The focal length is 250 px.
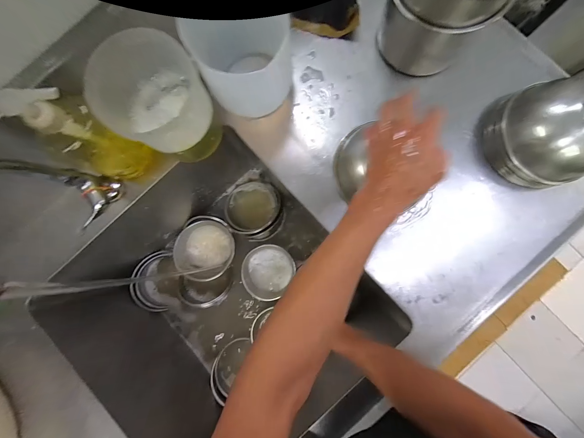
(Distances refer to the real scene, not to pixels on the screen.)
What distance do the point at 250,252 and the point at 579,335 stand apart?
1.651m

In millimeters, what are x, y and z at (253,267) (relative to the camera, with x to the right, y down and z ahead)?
(-115, 147, 750)

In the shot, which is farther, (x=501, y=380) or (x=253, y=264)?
(x=501, y=380)

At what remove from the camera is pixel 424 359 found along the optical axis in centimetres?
40.8

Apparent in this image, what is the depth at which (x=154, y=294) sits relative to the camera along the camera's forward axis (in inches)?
29.48

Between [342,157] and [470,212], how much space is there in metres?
0.256

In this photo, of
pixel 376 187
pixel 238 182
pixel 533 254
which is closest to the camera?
pixel 376 187

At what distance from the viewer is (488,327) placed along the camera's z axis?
1.231 m

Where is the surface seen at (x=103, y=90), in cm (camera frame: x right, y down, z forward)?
(-25.5, -17.4, 33.8)

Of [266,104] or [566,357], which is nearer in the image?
[266,104]

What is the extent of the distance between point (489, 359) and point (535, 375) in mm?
221

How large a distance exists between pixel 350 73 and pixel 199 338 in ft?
2.594

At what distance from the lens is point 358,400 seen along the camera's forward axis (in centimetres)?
43.6

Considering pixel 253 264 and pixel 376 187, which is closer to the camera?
pixel 376 187

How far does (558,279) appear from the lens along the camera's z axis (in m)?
1.245

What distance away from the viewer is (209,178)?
74.2 cm

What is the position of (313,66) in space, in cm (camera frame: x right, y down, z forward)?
(4.0, -28.9, 47.1)

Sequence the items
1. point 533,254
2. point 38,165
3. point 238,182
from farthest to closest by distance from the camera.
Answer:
point 238,182
point 533,254
point 38,165

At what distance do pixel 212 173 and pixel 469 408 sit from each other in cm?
72.1

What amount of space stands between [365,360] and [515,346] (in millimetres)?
1327

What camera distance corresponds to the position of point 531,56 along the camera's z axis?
1.435 feet

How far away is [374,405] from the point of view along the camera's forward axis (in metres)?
0.420

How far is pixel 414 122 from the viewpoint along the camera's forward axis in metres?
0.292
